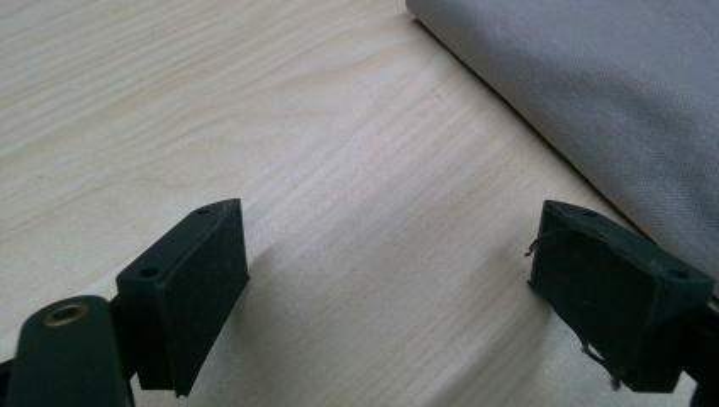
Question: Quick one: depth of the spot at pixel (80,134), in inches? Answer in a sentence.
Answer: In camera coordinates, the spot at pixel (80,134) has a depth of 5 inches.

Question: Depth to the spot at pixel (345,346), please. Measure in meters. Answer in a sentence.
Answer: The z-distance from the camera to the spot at pixel (345,346) is 0.09 meters.

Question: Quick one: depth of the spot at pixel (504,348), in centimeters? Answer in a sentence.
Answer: The spot at pixel (504,348) appears at a camera distance of 9 centimeters.

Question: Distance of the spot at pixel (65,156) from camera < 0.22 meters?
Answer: yes

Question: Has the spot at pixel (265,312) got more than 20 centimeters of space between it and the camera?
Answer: no

